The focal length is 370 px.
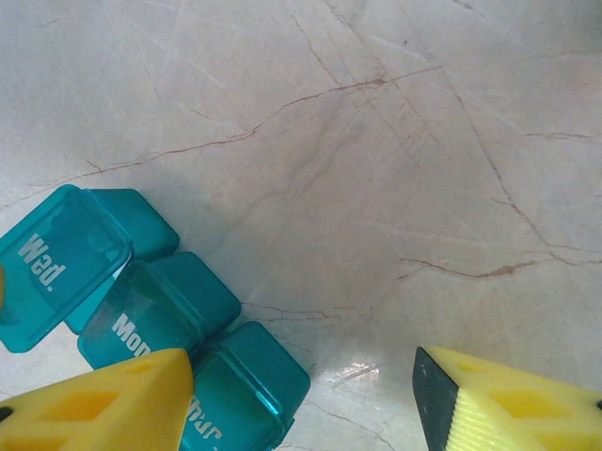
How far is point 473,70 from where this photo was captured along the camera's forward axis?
82mm

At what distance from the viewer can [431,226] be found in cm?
9.0

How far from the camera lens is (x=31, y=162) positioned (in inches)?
5.41

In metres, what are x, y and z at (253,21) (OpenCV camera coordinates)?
(-0.012, -0.056, 0.099)

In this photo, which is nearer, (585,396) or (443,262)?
(585,396)

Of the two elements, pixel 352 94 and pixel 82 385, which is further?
pixel 352 94

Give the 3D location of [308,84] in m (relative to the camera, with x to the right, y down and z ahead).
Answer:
(0.003, -0.037, 0.096)

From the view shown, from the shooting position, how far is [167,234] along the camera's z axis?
112 millimetres

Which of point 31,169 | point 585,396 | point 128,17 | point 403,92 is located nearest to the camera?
point 585,396

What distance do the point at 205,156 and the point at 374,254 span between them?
0.186 feet

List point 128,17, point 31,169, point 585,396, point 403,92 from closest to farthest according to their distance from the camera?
point 585,396
point 403,92
point 128,17
point 31,169

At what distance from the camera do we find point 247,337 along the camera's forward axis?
0.099 m

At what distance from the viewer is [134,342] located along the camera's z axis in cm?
9.8

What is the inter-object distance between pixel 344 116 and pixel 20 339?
103 millimetres

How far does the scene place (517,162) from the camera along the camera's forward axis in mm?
81

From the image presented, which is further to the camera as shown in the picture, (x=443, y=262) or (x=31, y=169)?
(x=31, y=169)

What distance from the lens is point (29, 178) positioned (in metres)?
0.139

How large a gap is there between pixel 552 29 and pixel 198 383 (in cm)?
11.4

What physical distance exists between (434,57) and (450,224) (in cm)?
3.9

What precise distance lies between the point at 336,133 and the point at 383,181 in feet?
0.057

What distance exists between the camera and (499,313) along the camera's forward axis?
0.087 m

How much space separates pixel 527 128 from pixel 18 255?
0.425 feet

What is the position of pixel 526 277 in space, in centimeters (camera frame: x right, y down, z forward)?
(5.2, 1.2, 8.4)
